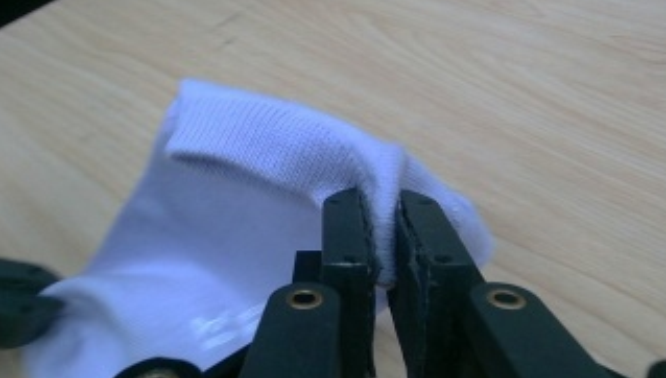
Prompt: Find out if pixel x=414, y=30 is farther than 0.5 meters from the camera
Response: No.

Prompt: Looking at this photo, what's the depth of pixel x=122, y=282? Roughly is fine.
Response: The camera is separated from pixel x=122, y=282 by 0.15 meters.

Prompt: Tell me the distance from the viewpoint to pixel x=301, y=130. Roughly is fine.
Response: Pixel x=301, y=130 appears at a camera distance of 0.09 meters.

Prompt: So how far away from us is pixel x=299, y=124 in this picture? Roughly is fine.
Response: The z-distance from the camera to pixel x=299, y=124 is 0.09 meters.

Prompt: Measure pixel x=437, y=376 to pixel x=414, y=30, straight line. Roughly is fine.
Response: As the crow flies, pixel x=437, y=376 to pixel x=414, y=30 is 0.23 meters.

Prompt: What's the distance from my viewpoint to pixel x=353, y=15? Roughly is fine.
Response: The distance between the lens and pixel x=353, y=15 is 0.28 meters.

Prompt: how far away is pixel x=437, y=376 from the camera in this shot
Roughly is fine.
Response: From where the picture was taken, pixel x=437, y=376 is about 0.08 meters away.

